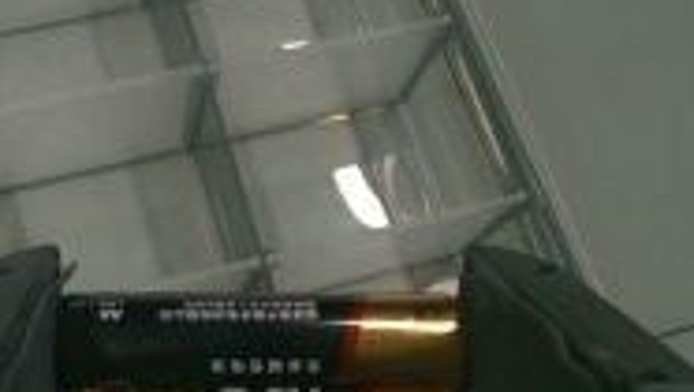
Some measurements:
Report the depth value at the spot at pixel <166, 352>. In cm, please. 8.1 cm.
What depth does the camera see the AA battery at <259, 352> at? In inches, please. 3.3 in.
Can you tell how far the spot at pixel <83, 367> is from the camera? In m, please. 0.080 m.
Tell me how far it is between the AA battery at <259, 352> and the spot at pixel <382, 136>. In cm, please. 16.2 cm.
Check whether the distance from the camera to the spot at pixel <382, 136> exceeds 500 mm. No.
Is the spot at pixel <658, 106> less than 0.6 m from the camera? Yes.
